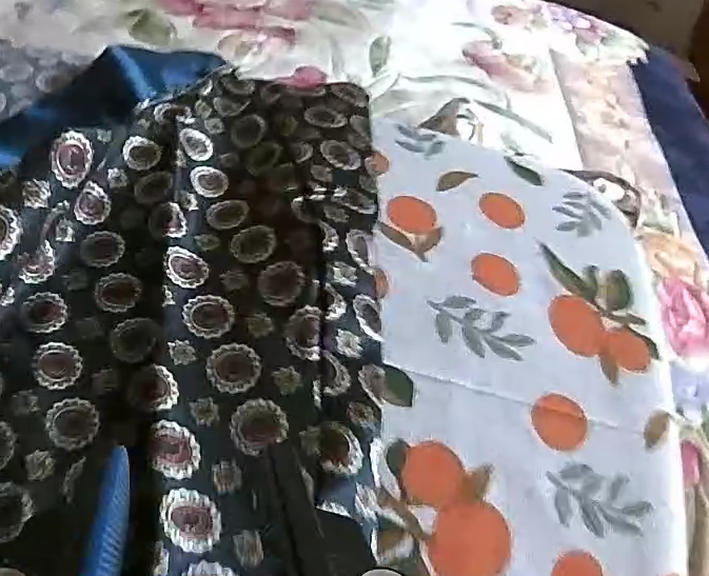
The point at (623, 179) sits 81.1cm from the camera.
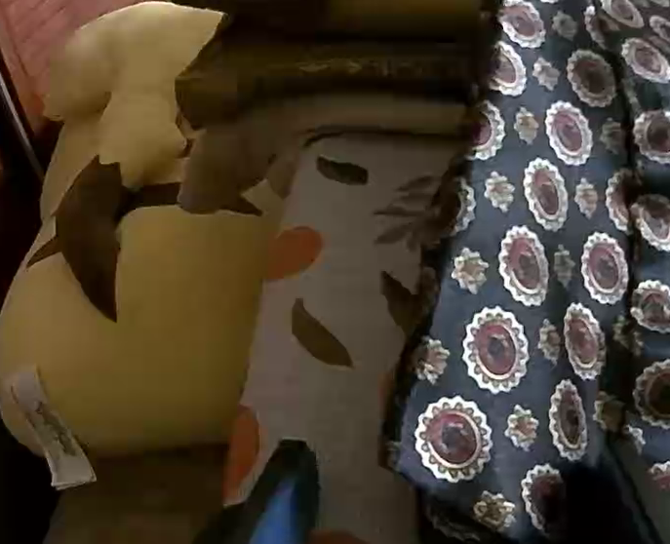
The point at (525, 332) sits 10.5cm from the camera.
